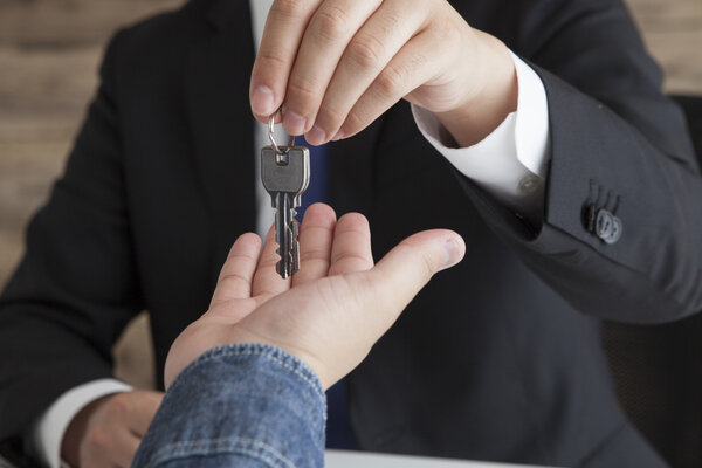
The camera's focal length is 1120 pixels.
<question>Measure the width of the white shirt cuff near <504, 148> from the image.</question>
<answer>0.07 meters</answer>
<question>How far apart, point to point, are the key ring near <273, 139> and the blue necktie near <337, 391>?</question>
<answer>0.35 meters</answer>
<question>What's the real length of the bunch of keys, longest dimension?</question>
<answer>0.07 meters</answer>
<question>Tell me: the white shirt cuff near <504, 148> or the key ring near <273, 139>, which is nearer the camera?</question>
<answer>the key ring</answer>
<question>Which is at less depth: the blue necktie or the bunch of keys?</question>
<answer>the bunch of keys</answer>
